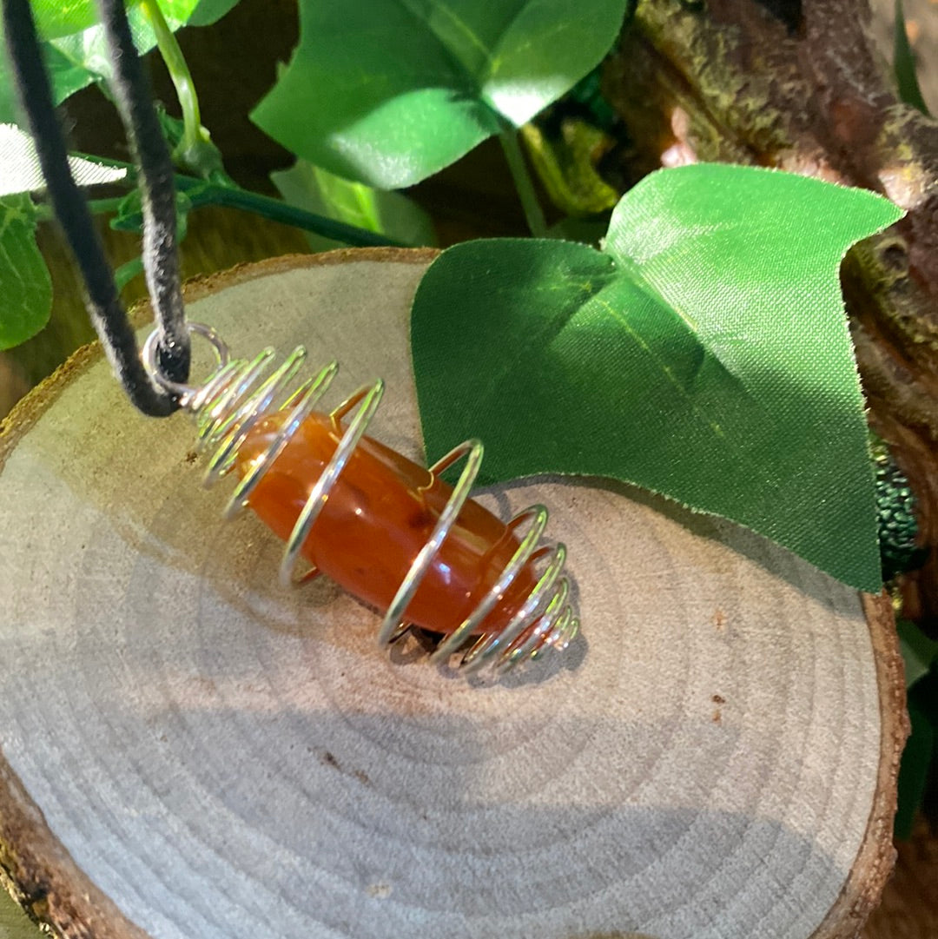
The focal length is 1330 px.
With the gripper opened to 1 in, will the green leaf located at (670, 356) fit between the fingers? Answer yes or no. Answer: No.
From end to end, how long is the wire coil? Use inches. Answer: ~1.5 in.
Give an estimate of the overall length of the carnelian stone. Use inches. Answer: ~0.9 in.
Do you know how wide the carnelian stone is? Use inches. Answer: ~0.4 in.
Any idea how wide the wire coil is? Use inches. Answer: ~0.6 in.
